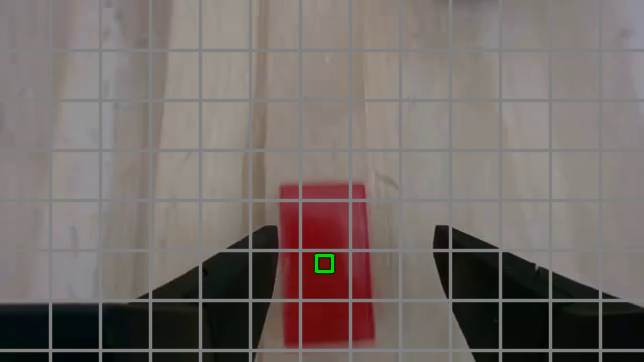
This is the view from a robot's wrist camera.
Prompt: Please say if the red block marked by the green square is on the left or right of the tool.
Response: The red block marked by the green square? left.

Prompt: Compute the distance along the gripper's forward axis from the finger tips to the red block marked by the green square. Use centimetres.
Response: Close to 0.6 centimeters.

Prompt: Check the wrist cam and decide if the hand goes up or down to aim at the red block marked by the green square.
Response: Down, in the camera frame.

